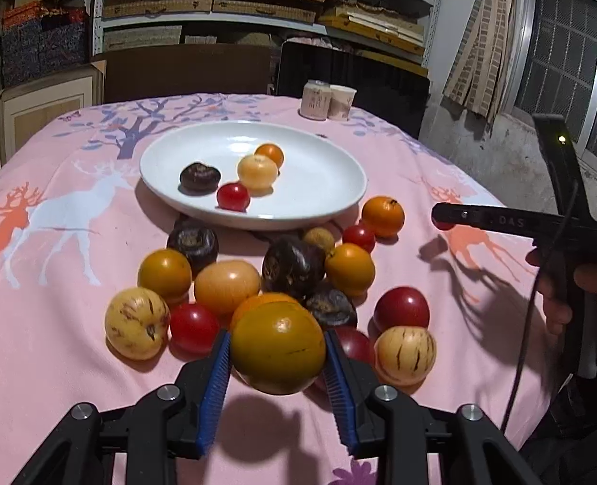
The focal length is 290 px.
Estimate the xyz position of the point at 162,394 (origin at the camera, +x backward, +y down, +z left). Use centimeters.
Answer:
(-7.0, 4.4, 3.9)

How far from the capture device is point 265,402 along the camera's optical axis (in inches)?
5.65

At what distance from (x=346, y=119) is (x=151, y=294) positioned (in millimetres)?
676

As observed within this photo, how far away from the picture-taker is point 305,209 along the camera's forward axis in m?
0.303

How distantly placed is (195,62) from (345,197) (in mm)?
1313

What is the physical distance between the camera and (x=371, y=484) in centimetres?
10.7

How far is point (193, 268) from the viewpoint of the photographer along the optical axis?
0.203m

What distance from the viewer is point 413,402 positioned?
2.80 inches

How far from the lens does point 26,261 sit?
0.174 metres

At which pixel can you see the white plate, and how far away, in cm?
(342,190), 33.5 cm

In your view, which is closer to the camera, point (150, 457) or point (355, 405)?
point (150, 457)

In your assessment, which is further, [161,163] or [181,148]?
[181,148]

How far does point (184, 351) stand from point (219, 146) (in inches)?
12.14

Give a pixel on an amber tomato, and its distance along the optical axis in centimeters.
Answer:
(278,348), 10.2 centimeters

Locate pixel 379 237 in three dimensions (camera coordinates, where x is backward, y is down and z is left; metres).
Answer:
(-0.299, -0.006, -0.085)

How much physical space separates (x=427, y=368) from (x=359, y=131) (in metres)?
0.578

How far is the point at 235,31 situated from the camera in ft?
4.013

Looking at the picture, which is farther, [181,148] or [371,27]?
[371,27]

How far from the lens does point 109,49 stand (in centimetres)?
98.4
